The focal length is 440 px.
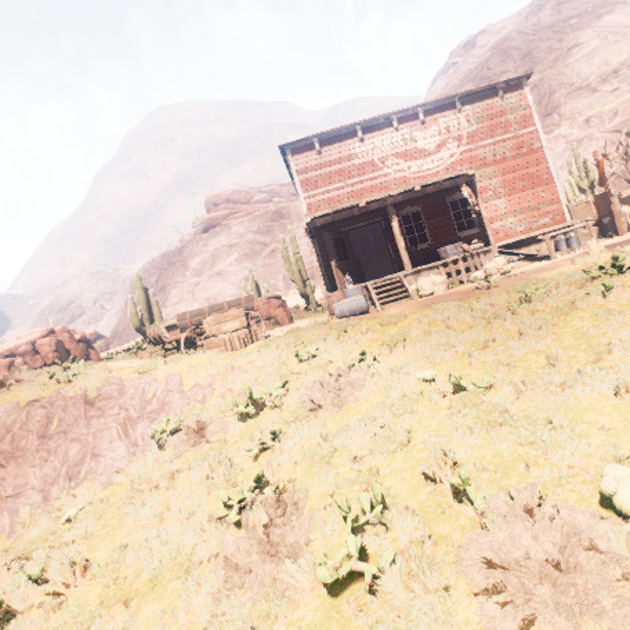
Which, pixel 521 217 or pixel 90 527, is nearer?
pixel 90 527

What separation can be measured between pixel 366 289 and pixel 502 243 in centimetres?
595

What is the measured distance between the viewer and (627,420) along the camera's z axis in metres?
5.10

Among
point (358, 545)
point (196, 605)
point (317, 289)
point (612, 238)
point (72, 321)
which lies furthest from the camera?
point (72, 321)

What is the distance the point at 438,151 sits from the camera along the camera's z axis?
16872 millimetres

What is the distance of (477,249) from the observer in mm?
15361

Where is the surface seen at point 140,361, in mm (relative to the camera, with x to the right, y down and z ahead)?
(-6338, 1586, 16793)

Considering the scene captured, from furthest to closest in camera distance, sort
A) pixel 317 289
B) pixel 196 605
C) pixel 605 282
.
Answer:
pixel 317 289
pixel 605 282
pixel 196 605

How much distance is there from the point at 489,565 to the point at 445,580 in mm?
625

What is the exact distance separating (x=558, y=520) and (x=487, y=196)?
15261mm

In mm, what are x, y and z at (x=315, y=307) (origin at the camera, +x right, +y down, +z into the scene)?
(98, -532, 24283)

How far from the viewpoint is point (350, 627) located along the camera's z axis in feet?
14.0

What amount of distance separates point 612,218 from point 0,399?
21.1 m

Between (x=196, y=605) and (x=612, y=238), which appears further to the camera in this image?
(x=612, y=238)

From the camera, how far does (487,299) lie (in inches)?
405

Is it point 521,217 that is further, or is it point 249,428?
point 521,217

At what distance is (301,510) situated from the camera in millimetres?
5599

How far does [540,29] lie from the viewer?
47665 millimetres

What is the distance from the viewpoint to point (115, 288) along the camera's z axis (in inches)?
2816

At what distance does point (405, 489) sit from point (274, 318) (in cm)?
1476

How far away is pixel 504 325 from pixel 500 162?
439 inches

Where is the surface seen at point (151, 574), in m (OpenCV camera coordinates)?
(-2.10, 3.31, 6.25)

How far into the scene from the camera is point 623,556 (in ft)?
11.3
